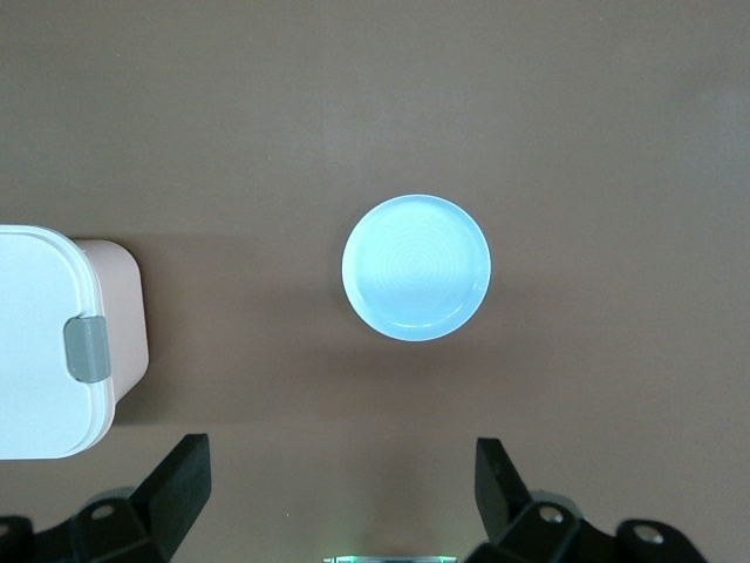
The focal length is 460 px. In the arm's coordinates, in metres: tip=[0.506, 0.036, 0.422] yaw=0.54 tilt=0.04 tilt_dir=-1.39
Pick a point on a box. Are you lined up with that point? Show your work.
Box: at (47, 340)
Spot straight below the gripper: (371, 277)
Error right in the image ≈ -0.313 m
Error up in the image ≈ -0.035 m
Image right, in the arm's axes = (cos(yaw), sin(yaw)) = (cos(0.54), sin(0.54)) = (0.858, 0.514)
Image up, in the arm's axes = (-sin(yaw), cos(yaw)) = (-0.514, 0.858)
Move = error right * image right + error up * image up = -0.313 * (0.858, 0.514) + (-0.035) * (-0.514, 0.858) = (-0.251, -0.191) m
New position = tip + move = (0.506, 0.036) + (-0.251, -0.191) = (0.255, -0.155) m
Distance to move = sqrt((-0.251)^2 + (-0.191)^2) = 0.315 m
Lined up (within 0.02 m)? 0.315 >= 0.02, so no
